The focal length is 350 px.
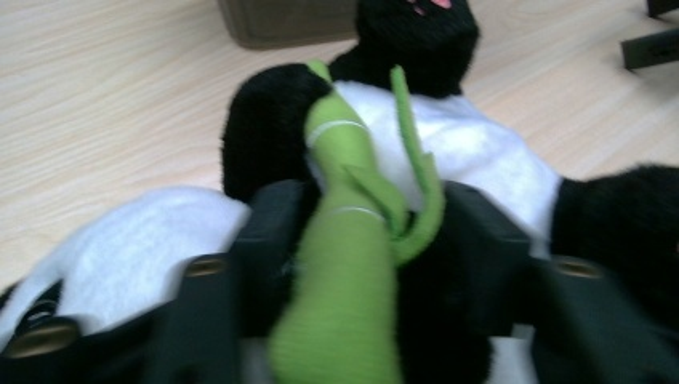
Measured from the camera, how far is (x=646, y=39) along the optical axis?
26.4cm

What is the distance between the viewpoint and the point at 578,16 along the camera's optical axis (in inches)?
12.61

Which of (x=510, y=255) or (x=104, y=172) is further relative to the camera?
(x=104, y=172)

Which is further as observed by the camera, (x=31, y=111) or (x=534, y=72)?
(x=534, y=72)

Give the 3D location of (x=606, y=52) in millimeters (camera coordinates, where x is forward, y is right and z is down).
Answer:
(296, 229, -121)

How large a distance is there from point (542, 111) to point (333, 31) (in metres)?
0.172

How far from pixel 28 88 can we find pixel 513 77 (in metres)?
0.367

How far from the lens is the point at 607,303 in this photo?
5.9cm

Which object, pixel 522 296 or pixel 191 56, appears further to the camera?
pixel 191 56

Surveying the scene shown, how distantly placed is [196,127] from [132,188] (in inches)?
2.25

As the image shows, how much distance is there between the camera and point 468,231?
8.3 cm

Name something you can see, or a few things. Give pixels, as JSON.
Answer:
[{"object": "green felt bamboo stalk", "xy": [345, 240]}]

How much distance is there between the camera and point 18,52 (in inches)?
10.69

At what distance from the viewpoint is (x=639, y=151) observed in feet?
0.797

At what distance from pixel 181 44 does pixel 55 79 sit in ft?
0.310

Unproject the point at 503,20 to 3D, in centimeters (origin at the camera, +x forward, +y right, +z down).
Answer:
(31.4, 14.9, -15.7)

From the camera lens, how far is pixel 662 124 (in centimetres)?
25.6

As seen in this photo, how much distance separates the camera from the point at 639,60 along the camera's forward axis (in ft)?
0.893
